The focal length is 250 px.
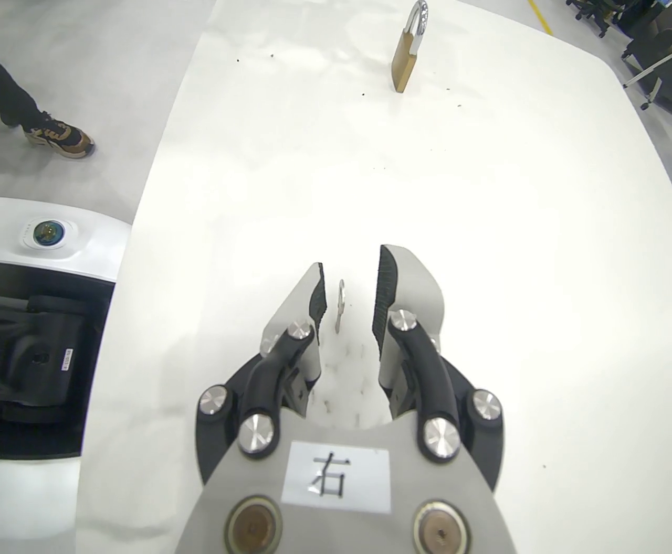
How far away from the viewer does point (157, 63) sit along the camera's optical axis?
1072mm

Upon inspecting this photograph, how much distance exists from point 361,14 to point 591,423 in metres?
0.45

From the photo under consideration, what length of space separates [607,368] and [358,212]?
0.23 meters

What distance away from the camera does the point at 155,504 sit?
0.349ft

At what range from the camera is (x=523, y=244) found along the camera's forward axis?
205 millimetres

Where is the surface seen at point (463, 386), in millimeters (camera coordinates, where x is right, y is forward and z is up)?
(37, 74, -38)

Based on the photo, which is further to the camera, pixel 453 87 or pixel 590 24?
pixel 590 24

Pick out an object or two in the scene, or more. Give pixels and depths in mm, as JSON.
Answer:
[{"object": "key", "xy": [340, 306], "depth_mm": 158}, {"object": "brass lock", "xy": [407, 57], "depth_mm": 221}]

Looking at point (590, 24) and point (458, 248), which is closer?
point (458, 248)

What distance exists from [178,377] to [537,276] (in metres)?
0.26

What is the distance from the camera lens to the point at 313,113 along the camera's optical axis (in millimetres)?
213

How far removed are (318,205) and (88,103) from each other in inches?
56.17

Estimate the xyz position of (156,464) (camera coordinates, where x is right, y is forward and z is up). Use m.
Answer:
(-0.093, 0.113, -0.103)

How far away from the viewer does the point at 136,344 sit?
132 millimetres

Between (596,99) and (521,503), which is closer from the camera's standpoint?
(521,503)

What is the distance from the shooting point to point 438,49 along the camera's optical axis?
0.920ft

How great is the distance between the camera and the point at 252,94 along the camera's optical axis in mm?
209

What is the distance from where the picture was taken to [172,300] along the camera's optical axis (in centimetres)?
14.3
